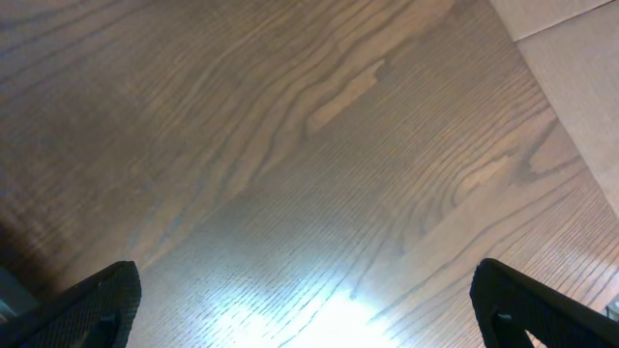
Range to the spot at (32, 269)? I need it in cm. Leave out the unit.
30.0
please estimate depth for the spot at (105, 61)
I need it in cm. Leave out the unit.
30.2
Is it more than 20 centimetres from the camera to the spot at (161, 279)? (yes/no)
Yes.
